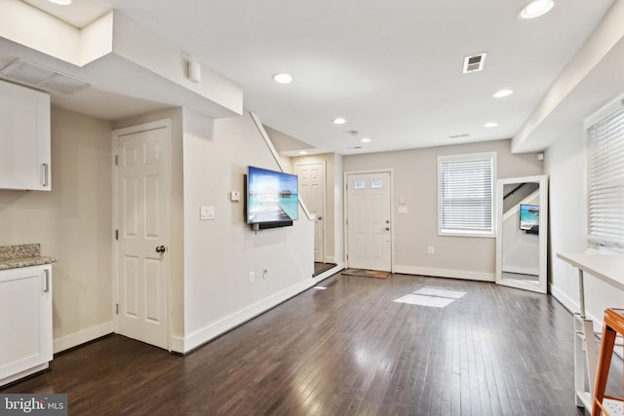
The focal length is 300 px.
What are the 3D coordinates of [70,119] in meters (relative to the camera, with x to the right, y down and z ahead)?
(-2.35, -0.86, 2.88)

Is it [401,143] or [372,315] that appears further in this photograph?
[401,143]

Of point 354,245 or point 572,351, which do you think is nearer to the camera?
point 572,351

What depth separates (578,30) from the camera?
6.51 feet

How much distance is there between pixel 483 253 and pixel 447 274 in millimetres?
729

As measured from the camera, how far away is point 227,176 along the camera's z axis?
328cm

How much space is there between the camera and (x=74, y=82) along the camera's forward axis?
2174 mm

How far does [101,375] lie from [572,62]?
4538 millimetres

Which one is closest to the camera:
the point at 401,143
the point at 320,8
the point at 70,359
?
the point at 320,8

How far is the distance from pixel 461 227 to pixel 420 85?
3.54 metres

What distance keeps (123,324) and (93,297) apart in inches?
16.4

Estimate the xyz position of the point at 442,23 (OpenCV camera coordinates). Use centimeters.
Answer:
(85, -120, 193)

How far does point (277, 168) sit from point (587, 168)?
371cm

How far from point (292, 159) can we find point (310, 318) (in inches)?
149

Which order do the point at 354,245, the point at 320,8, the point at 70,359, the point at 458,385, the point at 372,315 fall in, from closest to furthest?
the point at 320,8
the point at 458,385
the point at 70,359
the point at 372,315
the point at 354,245

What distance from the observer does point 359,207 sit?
6316 millimetres

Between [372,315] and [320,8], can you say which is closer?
[320,8]

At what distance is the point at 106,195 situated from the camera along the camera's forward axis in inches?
124

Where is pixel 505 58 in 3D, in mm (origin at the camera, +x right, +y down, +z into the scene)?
(1556, -1199, 2373)

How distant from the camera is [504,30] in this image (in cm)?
200

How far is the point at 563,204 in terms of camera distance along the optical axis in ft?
13.4

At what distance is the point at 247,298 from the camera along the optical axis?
3.54m

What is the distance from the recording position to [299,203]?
4.68m
